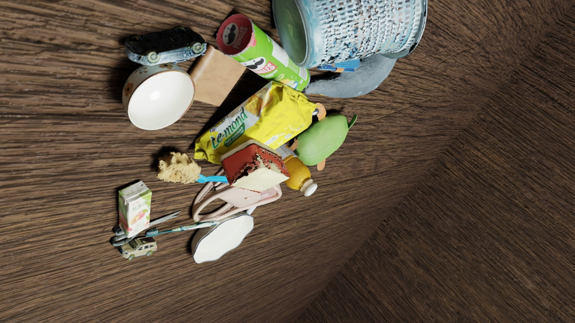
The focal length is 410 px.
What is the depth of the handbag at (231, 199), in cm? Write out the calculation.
Edge pixels: (192, 203), (282, 193)
Real size ≈ 23.0 cm
Apparent size = √((282 − 192)² + (203 − 193)²) = 91 px
Depth = focal length × real size / apparent size = 410 × 23.0 / 91 = 103.6 cm
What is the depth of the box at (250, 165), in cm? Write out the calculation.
Edge pixels: (228, 183), (281, 156)
Real size ≈ 12.4 cm
Apparent size = √((281 − 228)² + (183 − 156)²) = 59 px
Depth = focal length × real size / apparent size = 410 × 12.4 / 59 = 86.2 cm
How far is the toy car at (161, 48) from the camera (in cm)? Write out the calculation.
Edge pixels: (126, 54), (204, 40)
Real size ≈ 11.7 cm
Apparent size = √((204 − 126)² + (54 − 40)²) = 79 px
Depth = focal length × real size / apparent size = 410 × 11.7 / 79 = 60.7 cm
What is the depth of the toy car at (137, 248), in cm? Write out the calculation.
Edge pixels: (119, 251), (156, 243)
Real size ≈ 8.8 cm
Apparent size = √((156 − 119)² + (251 − 243)²) = 38 px
Depth = focal length × real size / apparent size = 410 × 8.8 / 38 = 94.9 cm
